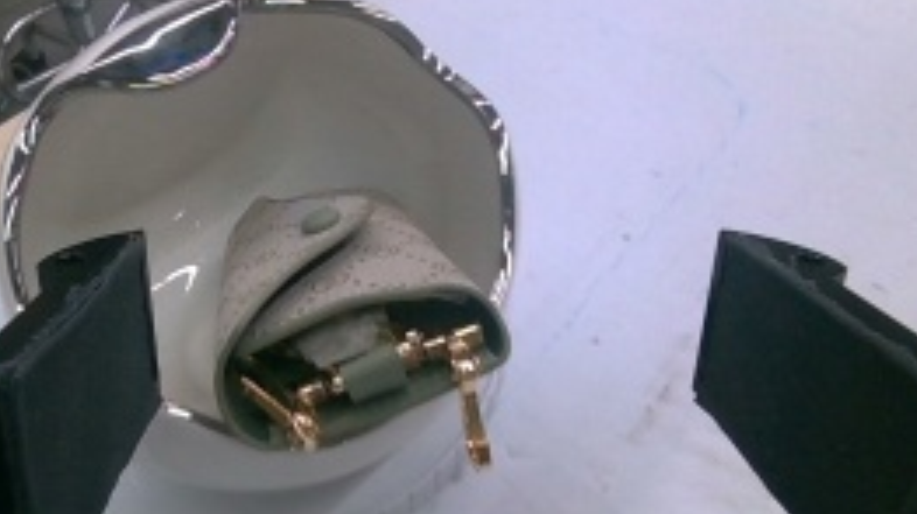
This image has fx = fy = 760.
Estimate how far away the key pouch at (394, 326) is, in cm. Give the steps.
Actual span ≈ 6.1 cm
Edges: (222, 314), (505, 334)
Span in pixels = √((505 − 222)² + (334 − 314)²) = 284 px
Depth = focal length × actual span / span in pixels = 760 × 6.1 / 284 = 16.3 cm
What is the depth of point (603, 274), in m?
0.28
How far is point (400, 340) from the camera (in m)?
0.16
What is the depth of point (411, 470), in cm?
22.5
